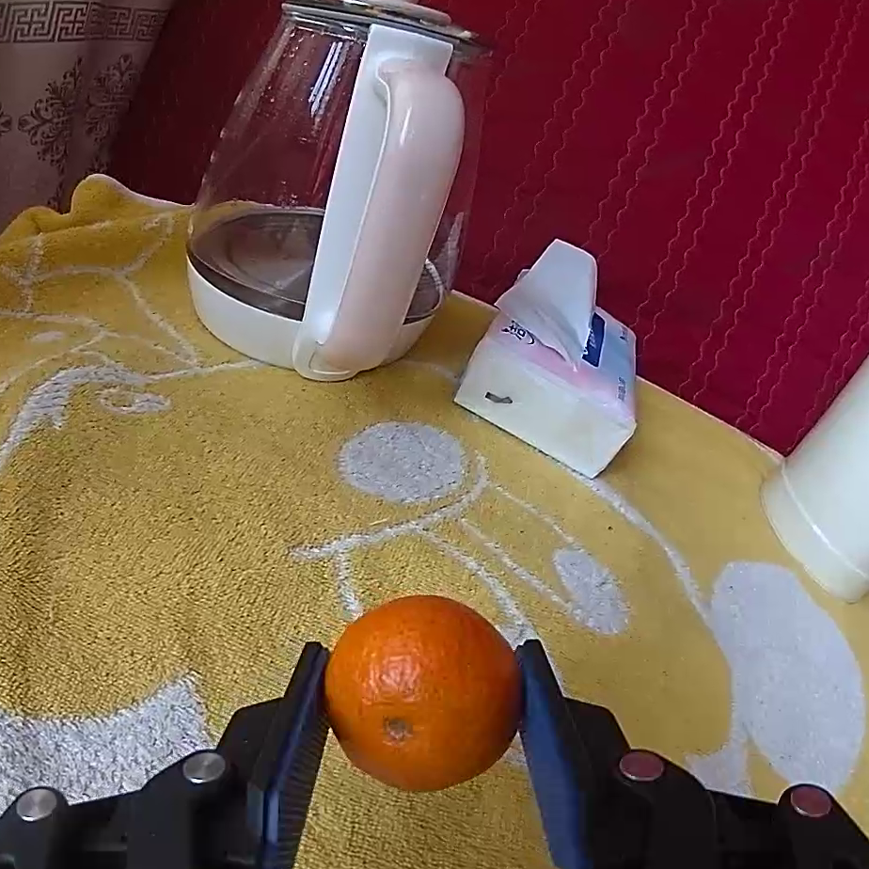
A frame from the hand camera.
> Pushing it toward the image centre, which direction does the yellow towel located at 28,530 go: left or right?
right
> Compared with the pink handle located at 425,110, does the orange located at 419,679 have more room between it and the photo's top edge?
yes
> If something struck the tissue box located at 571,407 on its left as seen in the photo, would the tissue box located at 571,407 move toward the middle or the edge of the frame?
the edge
